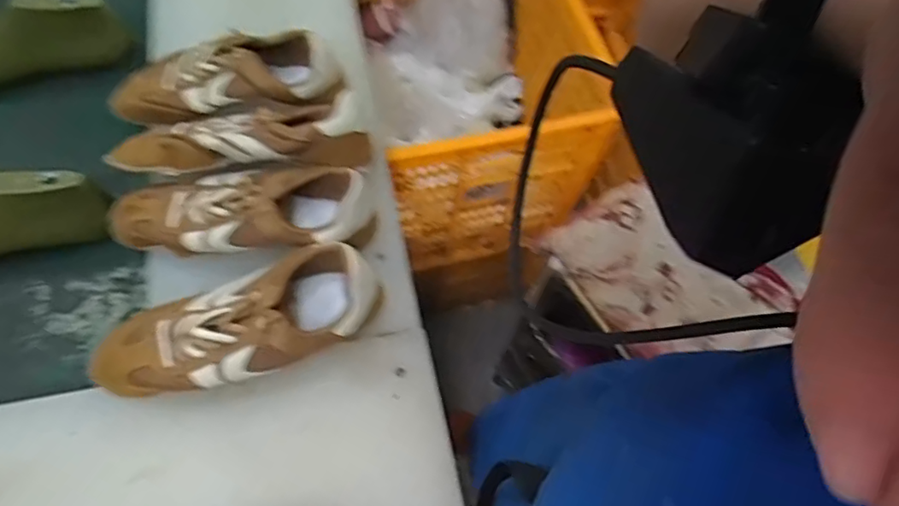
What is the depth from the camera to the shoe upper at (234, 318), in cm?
49.6
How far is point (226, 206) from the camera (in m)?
0.510
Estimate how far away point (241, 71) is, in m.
0.580
